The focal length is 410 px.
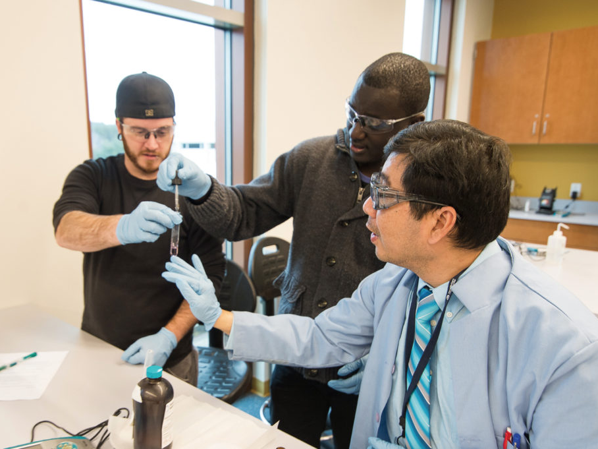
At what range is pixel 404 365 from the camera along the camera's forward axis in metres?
1.05

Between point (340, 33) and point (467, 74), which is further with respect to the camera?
point (467, 74)

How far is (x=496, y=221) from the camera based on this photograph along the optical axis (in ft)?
3.05

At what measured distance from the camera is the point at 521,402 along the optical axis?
0.83 m

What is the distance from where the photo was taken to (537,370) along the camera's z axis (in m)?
0.79

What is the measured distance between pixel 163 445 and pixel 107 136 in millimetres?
1589

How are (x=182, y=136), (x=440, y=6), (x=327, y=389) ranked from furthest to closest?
(x=440, y=6), (x=182, y=136), (x=327, y=389)

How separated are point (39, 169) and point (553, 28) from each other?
533cm

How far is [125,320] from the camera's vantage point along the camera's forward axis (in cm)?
150

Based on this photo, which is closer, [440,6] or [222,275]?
[222,275]

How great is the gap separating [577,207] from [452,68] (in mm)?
2112

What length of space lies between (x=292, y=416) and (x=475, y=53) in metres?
4.62

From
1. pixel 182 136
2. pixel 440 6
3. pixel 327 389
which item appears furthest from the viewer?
pixel 440 6

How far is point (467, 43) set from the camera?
14.8ft

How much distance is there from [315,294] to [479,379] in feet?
2.16

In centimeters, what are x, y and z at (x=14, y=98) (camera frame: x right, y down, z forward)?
(-109, -48, 156)

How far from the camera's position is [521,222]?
173 inches

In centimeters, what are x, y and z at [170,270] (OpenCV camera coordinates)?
(-36, 13, 115)

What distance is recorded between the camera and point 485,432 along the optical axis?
857 millimetres

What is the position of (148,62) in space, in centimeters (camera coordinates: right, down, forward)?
(-80, -86, 216)

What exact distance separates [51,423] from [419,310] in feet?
3.11

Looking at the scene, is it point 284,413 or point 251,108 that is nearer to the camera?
point 284,413

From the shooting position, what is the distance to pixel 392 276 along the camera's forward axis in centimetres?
117
